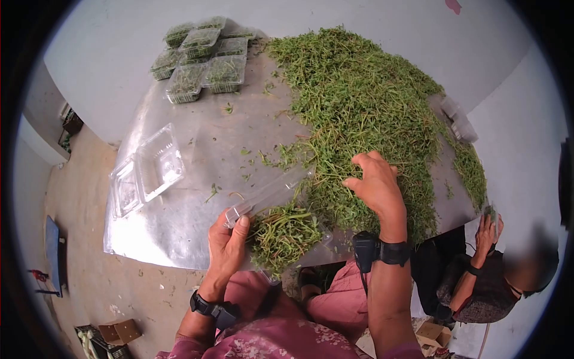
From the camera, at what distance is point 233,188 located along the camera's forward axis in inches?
13.81

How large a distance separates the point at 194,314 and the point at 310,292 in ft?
1.493

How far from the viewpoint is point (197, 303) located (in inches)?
9.36

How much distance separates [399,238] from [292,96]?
0.427 m

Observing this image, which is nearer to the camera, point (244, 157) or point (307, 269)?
point (244, 157)

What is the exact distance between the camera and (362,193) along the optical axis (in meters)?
0.274

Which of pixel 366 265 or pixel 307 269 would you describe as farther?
pixel 307 269

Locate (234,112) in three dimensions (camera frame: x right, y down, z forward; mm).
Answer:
(-145, -178, 413)

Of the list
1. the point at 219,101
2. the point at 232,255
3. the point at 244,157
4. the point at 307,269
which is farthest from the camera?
the point at 307,269

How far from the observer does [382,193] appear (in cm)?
24.8

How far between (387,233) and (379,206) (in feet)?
0.142

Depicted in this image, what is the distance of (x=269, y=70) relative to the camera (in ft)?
1.604

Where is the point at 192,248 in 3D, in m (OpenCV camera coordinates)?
(-0.196, 0.122, 0.302)

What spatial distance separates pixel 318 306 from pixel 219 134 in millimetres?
458

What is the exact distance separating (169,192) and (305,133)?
0.338 metres

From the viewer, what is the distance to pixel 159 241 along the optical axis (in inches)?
11.33

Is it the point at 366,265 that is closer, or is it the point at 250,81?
the point at 366,265

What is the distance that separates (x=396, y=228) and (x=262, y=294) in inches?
13.72

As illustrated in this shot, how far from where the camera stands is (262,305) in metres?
0.362

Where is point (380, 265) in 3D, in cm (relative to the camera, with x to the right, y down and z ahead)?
(14.4, 13.4, 26.0)

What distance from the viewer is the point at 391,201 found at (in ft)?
0.789

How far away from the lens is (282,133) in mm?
415

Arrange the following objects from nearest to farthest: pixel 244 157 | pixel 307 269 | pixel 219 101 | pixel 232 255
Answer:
pixel 232 255, pixel 244 157, pixel 219 101, pixel 307 269
